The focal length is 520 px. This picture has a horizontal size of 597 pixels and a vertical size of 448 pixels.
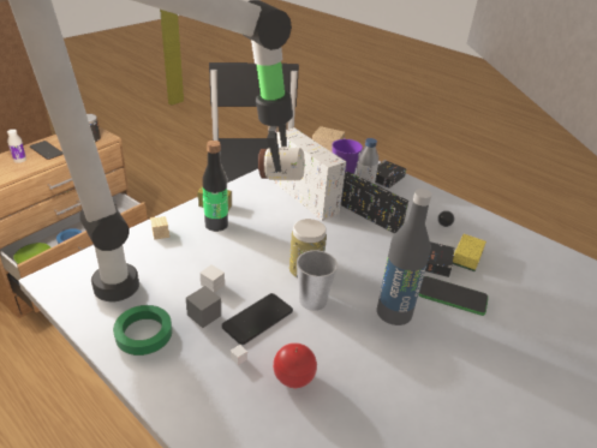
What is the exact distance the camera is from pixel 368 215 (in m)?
1.384

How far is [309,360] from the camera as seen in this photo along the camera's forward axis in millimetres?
918

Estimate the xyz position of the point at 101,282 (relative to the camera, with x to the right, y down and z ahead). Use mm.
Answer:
(-412, 123, 1085)

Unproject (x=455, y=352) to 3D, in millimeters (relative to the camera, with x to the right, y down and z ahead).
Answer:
(310, 254, 1042)

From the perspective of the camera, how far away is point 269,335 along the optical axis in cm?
104.5

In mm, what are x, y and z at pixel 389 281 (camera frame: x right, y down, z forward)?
(180, 114, 1040)

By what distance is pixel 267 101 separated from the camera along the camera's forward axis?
1.084m

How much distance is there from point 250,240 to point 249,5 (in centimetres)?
55.3

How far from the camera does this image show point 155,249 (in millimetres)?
1238

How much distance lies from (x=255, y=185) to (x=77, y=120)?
681 mm

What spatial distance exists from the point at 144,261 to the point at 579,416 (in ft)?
3.044

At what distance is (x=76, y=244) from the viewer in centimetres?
210.8

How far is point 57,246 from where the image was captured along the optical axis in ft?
6.687

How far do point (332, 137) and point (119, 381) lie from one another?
980 millimetres

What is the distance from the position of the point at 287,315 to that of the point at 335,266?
0.144 m

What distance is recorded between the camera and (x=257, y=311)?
1085 millimetres

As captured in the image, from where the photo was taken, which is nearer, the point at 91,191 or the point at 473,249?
the point at 91,191

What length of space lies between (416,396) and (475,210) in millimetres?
675

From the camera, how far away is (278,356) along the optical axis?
92.8 cm
